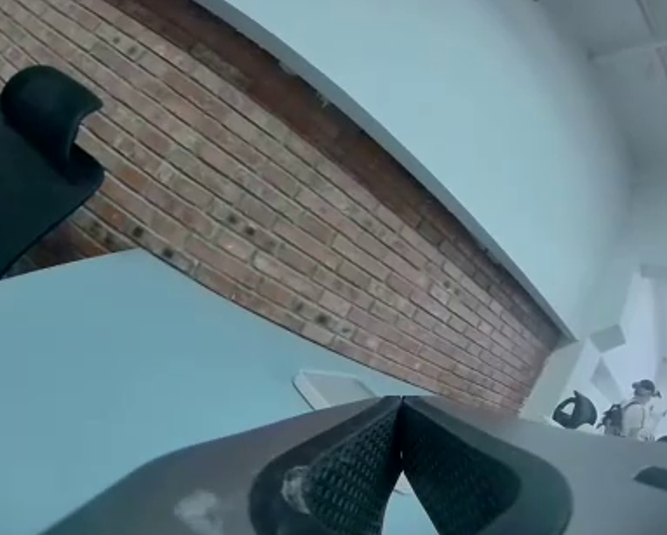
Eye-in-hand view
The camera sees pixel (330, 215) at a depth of 85.0 cm.
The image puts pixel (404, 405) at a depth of 9.7 cm.
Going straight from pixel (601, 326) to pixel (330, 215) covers 175.3 cm.
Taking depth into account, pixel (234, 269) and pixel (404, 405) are 77.1 cm apart.
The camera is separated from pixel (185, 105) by 69.3 cm.
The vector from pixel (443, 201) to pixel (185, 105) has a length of 88.7 cm.
